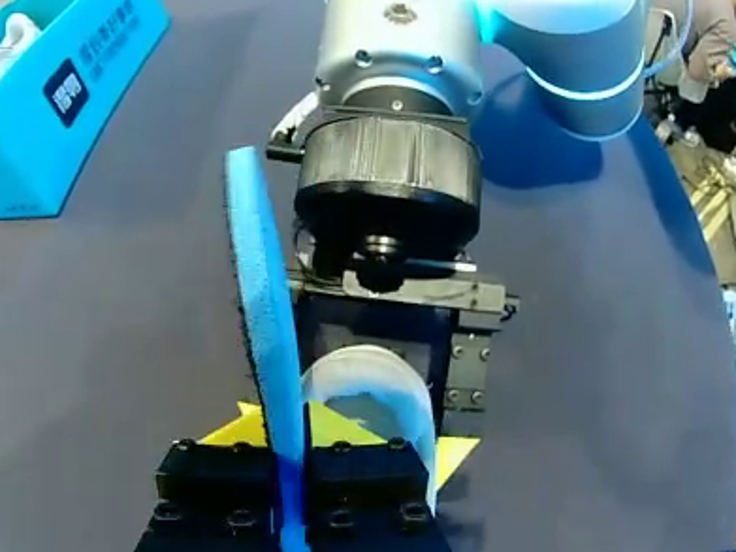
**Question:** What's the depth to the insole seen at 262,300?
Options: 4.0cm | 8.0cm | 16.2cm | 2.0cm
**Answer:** 8.0cm

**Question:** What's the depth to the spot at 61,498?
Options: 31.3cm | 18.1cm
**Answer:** 18.1cm

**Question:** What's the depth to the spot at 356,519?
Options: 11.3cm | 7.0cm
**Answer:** 7.0cm

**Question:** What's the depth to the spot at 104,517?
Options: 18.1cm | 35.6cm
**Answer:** 18.1cm

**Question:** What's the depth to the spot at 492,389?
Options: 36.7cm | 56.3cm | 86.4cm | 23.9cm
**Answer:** 23.9cm

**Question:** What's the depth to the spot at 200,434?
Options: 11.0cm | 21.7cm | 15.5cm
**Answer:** 21.7cm

